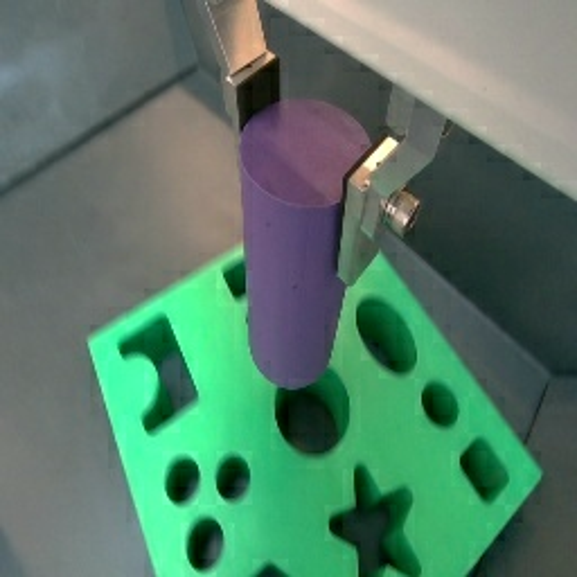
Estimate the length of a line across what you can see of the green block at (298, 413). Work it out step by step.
True size ≈ 26.7 cm
Endpoints: (109, 413), (496, 413)
Apparent size = 496 - 109 = 387 px
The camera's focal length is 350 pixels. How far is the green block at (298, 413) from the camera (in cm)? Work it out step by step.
Depth = focal length * true size / apparent size = 350 * 26.7 / 387 = 24.1 cm
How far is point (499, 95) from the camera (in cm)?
6.6
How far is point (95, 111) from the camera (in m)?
0.428
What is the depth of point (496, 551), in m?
0.241
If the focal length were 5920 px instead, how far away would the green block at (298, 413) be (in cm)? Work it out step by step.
Depth = focal length * true size / apparent size = 5920 * 26.7 / 387 = 408.4 cm
